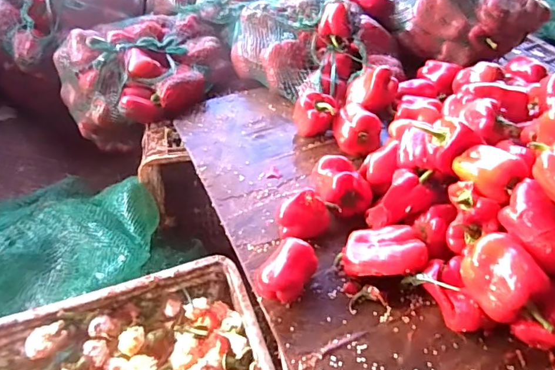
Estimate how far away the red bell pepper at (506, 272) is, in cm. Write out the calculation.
Endpoints: (472, 244), (525, 307)
Physical size ≈ 10.8 cm
Size in pixels = √((525 - 472)² + (307 - 244)²) = 82 px
Focal length ≈ 470 px
Distance from the camera = focal length · physical size / size in pixels = 470 · 10.8 / 82 = 61.9 cm
